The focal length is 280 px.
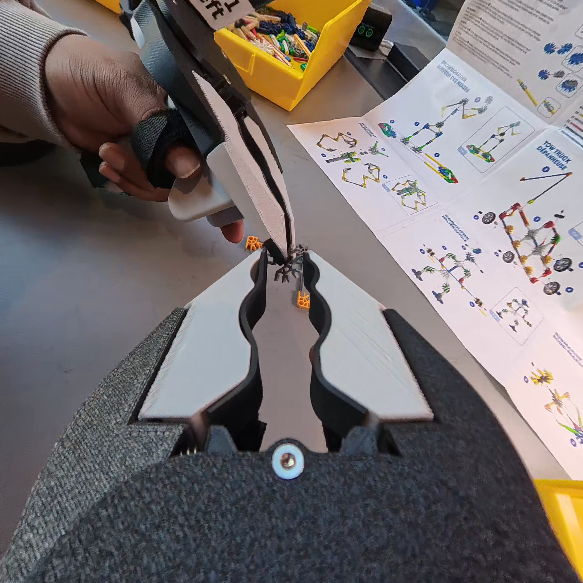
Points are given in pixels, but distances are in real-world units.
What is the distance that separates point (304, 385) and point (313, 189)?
0.213 m

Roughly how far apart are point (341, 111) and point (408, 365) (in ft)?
1.465

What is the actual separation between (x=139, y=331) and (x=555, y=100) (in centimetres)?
49.1

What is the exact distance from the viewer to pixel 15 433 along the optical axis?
15.0cm

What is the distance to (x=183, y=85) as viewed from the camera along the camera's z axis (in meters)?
0.121

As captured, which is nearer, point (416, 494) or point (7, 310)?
point (416, 494)

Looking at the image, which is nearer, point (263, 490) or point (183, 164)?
point (263, 490)

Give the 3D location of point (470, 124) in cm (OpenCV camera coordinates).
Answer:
(24.4, -22.9, 37.5)

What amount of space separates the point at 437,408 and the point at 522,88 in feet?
1.492

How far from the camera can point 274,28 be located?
17.47 inches

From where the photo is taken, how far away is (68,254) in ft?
0.650

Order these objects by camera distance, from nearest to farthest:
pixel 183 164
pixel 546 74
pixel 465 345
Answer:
pixel 183 164, pixel 465 345, pixel 546 74

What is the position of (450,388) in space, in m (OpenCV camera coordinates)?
(0.040, 0.024, 0.071)

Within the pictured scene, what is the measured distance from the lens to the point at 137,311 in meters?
0.196

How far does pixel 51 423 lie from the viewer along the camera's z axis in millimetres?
156

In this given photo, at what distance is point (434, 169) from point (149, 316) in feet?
1.338

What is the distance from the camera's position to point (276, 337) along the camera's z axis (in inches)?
8.67

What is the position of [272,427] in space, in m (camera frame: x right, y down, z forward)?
(-0.013, 0.091, 0.190)

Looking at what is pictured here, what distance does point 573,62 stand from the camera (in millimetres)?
293

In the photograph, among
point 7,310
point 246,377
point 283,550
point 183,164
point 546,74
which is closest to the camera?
point 283,550

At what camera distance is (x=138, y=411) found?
65mm

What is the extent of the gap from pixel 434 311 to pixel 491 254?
147mm

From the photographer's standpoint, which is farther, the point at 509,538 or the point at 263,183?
the point at 263,183
